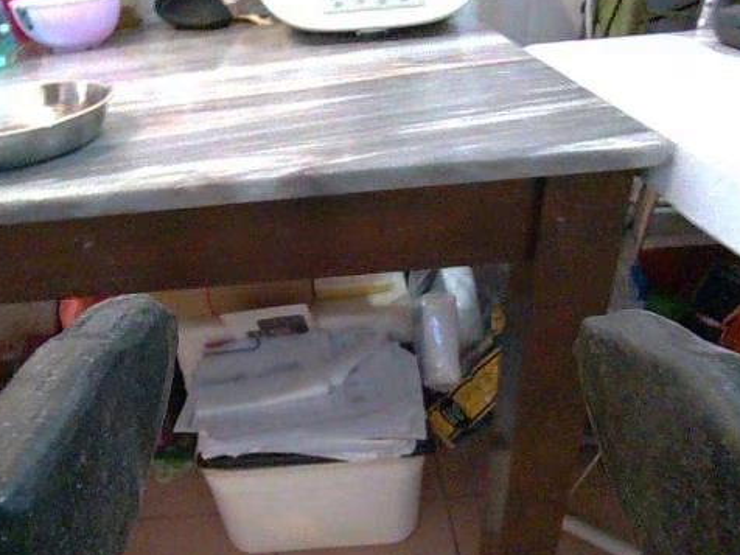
Work out how far the white bin near (x=307, y=460) is from the camera's viewpoint. Use cm. Roughly is fine. Digits only. Answer: 79
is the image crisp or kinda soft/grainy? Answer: soft and grainy
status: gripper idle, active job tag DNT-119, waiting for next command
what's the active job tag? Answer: The active job tag is DNT-119.
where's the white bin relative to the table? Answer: under the table
For the spot at pixel (x=462, y=212) and the spot at pixel (x=261, y=310), whose distance to the camera is larger? Answer: spot at pixel (x=261, y=310)
Tell me the distance from the viewpoint to the spot at pixel (x=655, y=353). Use cm. Roughly is fine. Digits only. Answer: 8
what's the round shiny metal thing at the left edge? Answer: a shallow metal bowl or pan
Taking depth into account, what's the distance between the white bin near (x=307, y=460) and the spot at pixel (x=655, y=353)? Use cm. Roughly is fine. Digits only. Answer: 76
